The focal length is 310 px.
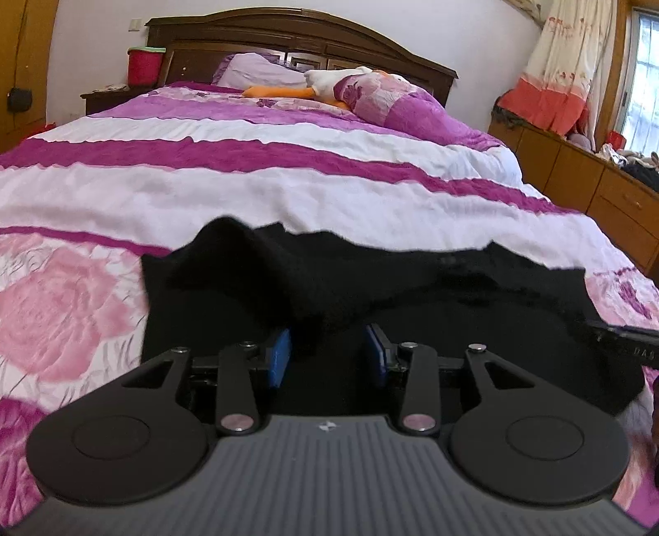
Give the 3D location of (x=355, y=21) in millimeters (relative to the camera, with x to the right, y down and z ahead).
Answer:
(171, -1574, 1602)

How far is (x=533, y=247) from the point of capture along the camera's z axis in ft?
1.21

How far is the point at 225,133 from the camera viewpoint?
1.899 ft

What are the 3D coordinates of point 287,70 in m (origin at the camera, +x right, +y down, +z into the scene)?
(-0.246, -1.091, 1.541)

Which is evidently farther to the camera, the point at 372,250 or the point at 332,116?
the point at 332,116

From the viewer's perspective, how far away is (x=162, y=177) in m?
0.31

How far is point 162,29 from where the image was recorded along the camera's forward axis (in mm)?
1350

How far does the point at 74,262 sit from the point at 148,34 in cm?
214.8

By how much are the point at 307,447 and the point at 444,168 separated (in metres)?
0.70

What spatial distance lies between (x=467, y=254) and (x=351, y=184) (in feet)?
0.57

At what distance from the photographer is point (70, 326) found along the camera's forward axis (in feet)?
0.44

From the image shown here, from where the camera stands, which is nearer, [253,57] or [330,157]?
[330,157]

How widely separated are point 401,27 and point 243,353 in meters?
2.32

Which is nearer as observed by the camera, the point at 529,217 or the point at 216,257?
the point at 216,257

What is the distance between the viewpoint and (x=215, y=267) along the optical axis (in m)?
0.16

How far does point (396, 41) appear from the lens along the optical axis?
5.611ft

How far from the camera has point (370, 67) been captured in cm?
178.0

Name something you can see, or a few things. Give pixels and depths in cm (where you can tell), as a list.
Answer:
- black garment (412, 288)
- red bucket (144, 66): 132.6 cm
- white plush duck (329, 84): 125.9 cm
- dark wooden headboard (300, 37): 159.3 cm
